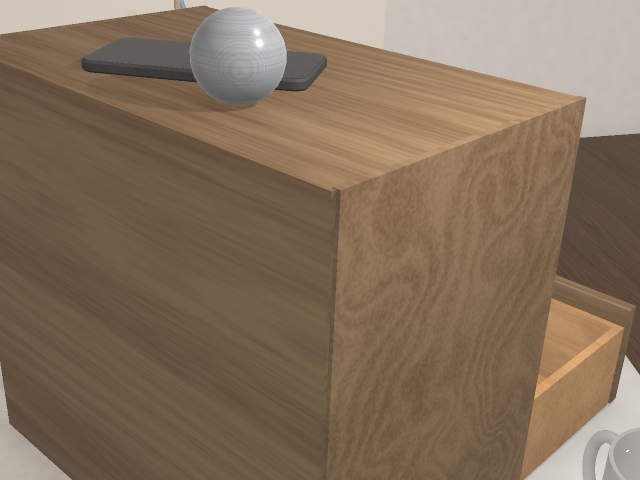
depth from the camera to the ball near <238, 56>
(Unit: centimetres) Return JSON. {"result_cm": 48.2}
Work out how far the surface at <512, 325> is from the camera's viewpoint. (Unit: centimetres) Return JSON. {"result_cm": 59.1}
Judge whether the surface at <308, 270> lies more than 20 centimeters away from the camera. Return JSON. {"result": true}
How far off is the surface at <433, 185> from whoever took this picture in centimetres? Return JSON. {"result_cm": 45.9}
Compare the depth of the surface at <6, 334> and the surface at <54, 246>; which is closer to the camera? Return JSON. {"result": "surface at <54, 246>"}
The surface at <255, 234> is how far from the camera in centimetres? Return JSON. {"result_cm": 45.1}
